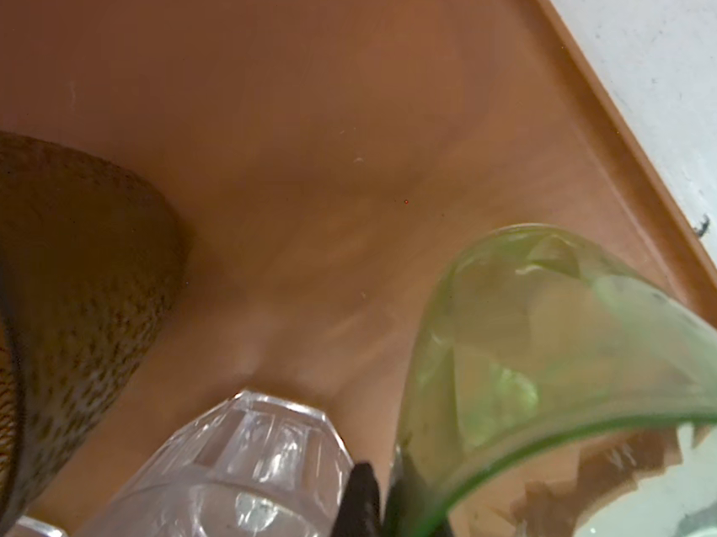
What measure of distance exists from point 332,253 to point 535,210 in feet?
0.209

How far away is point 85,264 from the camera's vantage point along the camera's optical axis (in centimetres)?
10.5

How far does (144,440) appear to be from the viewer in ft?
0.635

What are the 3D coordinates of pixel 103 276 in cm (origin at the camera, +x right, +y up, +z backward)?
(-4.8, -0.1, -11.1)

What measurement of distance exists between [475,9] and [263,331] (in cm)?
11.3

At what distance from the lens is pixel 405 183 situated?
0.172 meters

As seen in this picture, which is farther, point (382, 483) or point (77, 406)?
point (382, 483)

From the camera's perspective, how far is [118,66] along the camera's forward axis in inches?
6.67

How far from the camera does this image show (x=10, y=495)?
3.47 inches

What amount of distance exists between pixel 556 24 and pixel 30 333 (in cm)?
14.8

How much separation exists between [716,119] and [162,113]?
170mm

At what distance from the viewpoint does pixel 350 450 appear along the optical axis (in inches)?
7.51

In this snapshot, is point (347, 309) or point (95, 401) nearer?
point (95, 401)

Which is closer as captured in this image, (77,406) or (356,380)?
(77,406)

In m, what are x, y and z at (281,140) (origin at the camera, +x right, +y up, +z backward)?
(-0.023, 0.037, -0.171)

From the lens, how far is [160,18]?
0.166 meters

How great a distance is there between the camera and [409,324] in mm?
181
